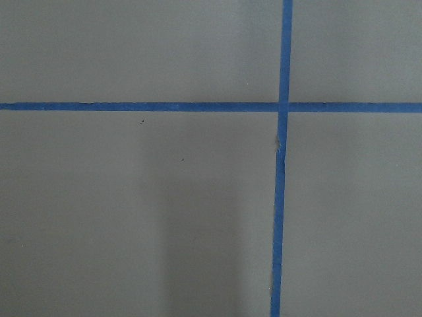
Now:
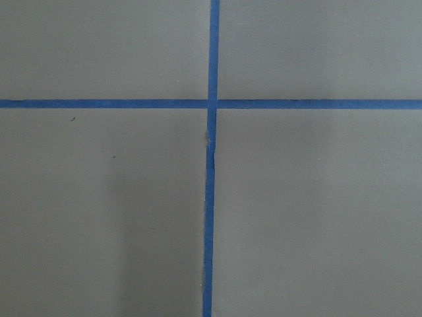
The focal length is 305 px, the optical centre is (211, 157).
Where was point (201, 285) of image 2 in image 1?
[269, 289]
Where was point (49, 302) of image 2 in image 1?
[119, 298]
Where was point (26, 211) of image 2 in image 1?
[96, 210]
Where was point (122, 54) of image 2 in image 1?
[191, 57]
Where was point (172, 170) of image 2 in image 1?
[241, 174]
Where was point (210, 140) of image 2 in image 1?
[280, 144]
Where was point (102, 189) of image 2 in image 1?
[170, 191]
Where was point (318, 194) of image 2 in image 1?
[394, 201]
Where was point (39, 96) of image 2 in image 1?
[109, 99]
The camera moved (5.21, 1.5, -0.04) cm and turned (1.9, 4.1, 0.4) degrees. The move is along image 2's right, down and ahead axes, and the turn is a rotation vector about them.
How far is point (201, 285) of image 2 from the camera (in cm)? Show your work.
Same point in image 1: (269, 289)
Lens distortion: small
With the camera's turn undone = (269, 289) rotated by (-1.9, -4.1, -0.4) degrees = (248, 299)
Parallax in x = 248 - 201 = 47 px
Pixels from centre = 248 - 211 = 37 px
Depth = (focal length · move right - pixels from centre · move ahead) / parallax = (305 · 5.21 - 37 · (-0.04)) / 47 = (1589.05 - (-1.48)) / 47 = 1590.53 / 47 = 33.8 cm
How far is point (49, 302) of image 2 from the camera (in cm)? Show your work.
Same point in image 1: (119, 298)
Lens distortion: small
With the camera's turn undone = (119, 298) rotated by (-1.9, -4.1, -0.4) degrees = (94, 315)
Parallax in x = 94 - 49 = 45 px
Pixels from centre = 94 - 211 = -117 px
Depth = (focal length · move right - pixels from centre · move ahead) / parallax = (305 · 5.21 - (-117) · (-0.04)) / 45 = (1589.05 - 4.68) / 45 = 1584.37 / 45 = 35.2 cm
